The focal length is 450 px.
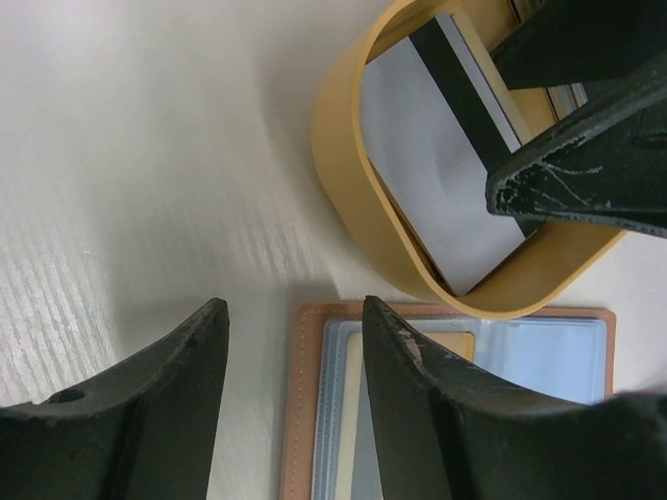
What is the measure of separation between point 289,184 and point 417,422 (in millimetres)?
99

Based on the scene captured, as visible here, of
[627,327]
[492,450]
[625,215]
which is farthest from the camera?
[627,327]

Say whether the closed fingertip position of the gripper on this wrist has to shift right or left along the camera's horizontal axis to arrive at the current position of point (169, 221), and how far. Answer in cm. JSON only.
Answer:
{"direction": "left", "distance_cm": 4.0}

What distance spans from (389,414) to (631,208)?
0.247 ft

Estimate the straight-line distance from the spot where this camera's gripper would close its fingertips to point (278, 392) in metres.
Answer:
0.03

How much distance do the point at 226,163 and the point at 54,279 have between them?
0.07 meters

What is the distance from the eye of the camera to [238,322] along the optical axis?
15.2cm

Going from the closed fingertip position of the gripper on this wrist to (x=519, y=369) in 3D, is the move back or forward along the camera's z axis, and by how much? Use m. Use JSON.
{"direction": "forward", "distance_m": 0.048}

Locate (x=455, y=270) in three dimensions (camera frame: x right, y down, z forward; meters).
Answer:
(0.043, 0.007, 0.164)

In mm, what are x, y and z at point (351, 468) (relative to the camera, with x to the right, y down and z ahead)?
(7, 83, 170)

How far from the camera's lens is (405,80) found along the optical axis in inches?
6.01

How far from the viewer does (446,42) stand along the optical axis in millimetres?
158

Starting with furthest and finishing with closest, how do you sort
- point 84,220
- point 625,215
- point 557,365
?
point 557,365 → point 84,220 → point 625,215

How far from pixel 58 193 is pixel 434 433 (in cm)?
12.4

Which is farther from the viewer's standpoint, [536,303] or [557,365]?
[557,365]

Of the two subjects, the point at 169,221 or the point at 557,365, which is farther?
the point at 557,365

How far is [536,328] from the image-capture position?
19.9cm

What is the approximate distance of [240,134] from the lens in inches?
5.92

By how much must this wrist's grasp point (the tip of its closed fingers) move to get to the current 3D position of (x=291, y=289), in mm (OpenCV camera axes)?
(-2, -5, 11)

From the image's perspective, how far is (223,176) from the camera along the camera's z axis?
0.488 feet

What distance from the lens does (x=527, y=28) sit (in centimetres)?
16.3

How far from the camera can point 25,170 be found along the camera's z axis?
126 mm

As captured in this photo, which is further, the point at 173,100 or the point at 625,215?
the point at 173,100

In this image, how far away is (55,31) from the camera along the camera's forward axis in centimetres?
12.8

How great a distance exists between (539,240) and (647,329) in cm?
10.0

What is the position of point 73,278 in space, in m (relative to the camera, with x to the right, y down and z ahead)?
(-0.080, 0.009, 0.132)

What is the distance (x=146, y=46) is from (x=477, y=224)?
127 mm
